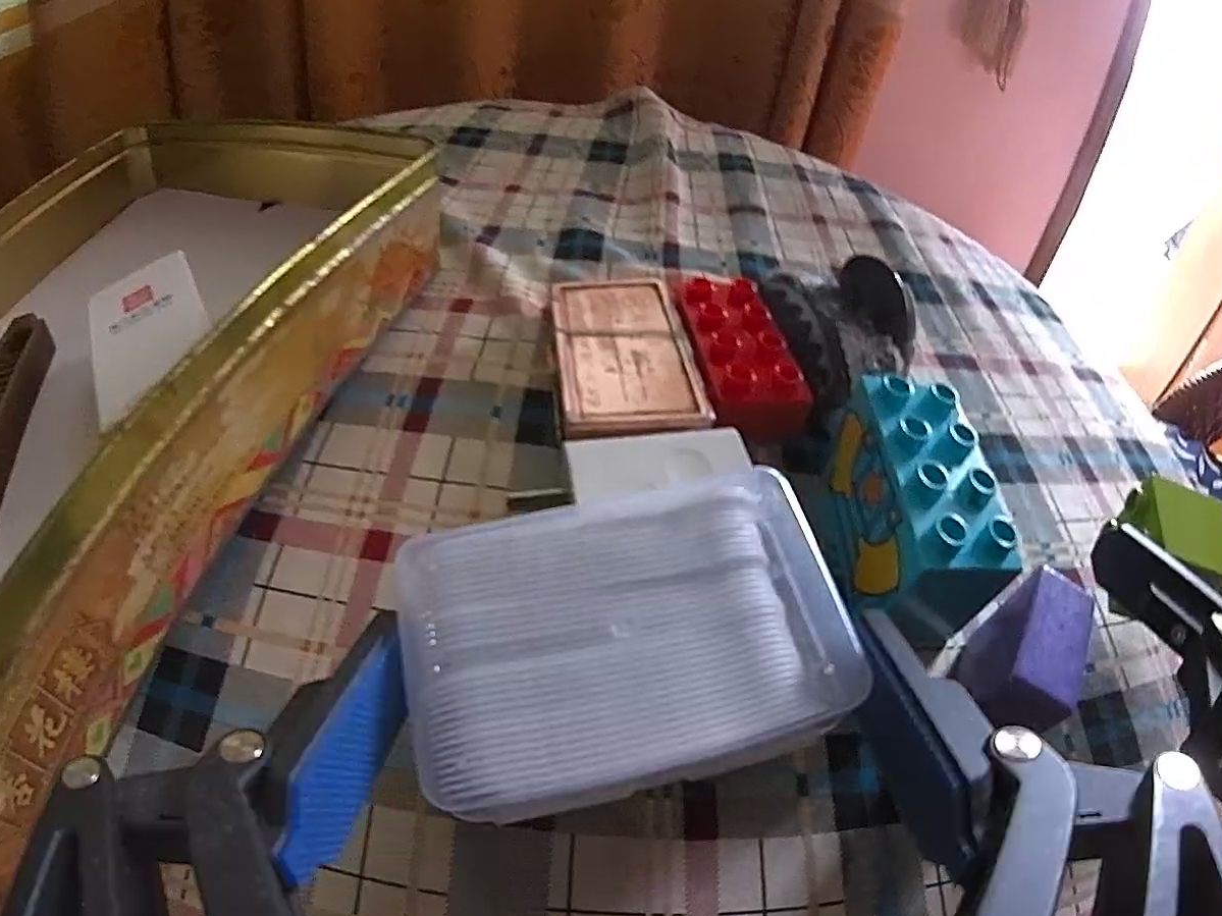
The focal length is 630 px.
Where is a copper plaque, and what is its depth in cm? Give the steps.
Pixel: (627, 358)
Opposite edges: (557, 364), (690, 351)
Span in pixels = sqrt((690 - 557)^2 + (364 - 351)^2) = 134 px
Real span ≈ 4.2 cm
Depth = focal length * real span / span in pixels = 630 * 4.2 / 134 = 19.7 cm
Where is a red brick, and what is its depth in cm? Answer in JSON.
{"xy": [744, 353], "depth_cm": 19.5}
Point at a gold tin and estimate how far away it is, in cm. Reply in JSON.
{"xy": [138, 490], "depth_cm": 9.9}
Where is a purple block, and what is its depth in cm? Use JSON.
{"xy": [1029, 653], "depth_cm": 10.8}
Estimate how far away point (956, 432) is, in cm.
15.1
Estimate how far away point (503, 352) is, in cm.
20.7
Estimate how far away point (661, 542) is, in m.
0.114
